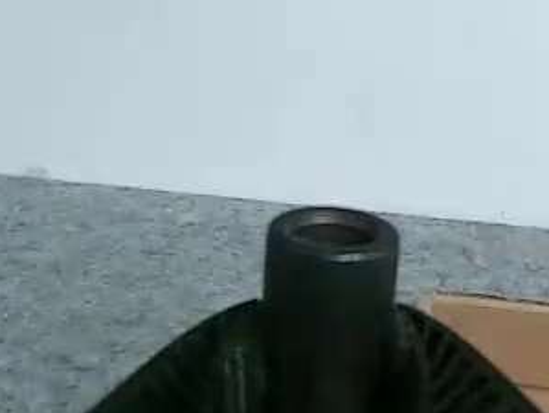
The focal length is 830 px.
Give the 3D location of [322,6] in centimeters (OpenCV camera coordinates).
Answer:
(2.5, -10.5, 42.9)

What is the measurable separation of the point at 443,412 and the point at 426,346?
0.062ft

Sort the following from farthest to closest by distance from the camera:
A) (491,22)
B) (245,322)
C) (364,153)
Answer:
(364,153) → (491,22) → (245,322)

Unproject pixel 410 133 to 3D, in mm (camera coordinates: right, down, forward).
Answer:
(75, -41, 453)

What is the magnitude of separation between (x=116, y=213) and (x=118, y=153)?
41mm

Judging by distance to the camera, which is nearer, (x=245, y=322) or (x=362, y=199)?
(x=245, y=322)

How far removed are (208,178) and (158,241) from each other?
0.061 metres

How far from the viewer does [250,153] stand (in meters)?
0.471

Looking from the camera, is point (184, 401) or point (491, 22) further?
point (491, 22)

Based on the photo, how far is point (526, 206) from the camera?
463 millimetres

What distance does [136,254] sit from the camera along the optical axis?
424mm

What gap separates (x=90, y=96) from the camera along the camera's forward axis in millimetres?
468

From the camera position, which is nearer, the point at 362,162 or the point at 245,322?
the point at 245,322

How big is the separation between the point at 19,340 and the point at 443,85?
0.243m

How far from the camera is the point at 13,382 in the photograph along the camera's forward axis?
0.336 m

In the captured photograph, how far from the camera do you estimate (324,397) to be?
123 mm

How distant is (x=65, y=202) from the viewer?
468 mm

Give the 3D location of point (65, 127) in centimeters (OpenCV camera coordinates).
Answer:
(-11.6, -4.5, 47.9)

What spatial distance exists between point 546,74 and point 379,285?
1.130 ft

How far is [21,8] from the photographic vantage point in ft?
1.479

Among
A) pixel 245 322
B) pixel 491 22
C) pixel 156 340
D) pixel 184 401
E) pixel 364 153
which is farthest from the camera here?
pixel 364 153

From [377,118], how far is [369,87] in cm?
1.9

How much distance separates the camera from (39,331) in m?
0.364
